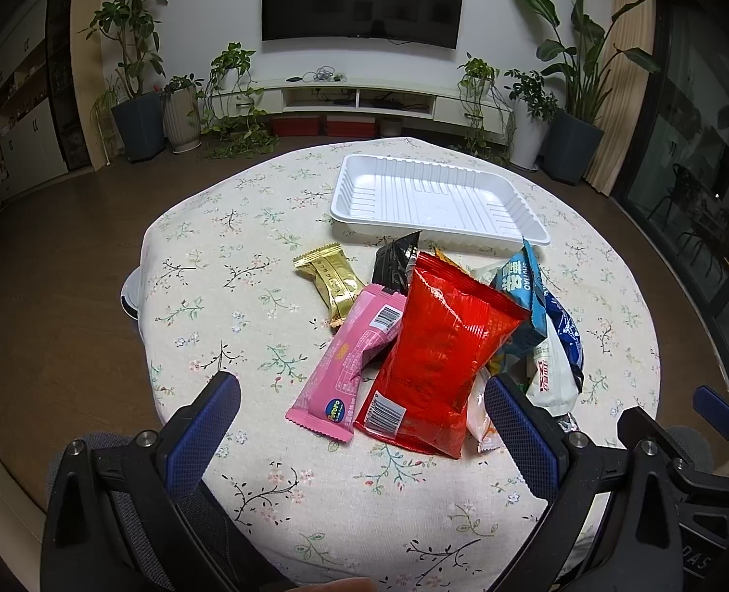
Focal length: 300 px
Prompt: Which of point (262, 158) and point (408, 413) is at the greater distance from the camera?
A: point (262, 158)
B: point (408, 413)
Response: A

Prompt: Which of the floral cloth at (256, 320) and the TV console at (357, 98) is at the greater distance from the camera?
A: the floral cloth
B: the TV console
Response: B

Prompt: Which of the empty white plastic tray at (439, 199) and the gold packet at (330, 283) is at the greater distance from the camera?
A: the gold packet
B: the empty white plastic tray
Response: B

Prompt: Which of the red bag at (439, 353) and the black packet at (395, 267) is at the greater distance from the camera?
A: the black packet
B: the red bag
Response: A

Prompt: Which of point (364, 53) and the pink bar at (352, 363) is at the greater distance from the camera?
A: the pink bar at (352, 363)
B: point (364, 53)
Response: B

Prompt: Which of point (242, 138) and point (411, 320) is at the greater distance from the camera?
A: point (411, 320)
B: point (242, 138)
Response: B

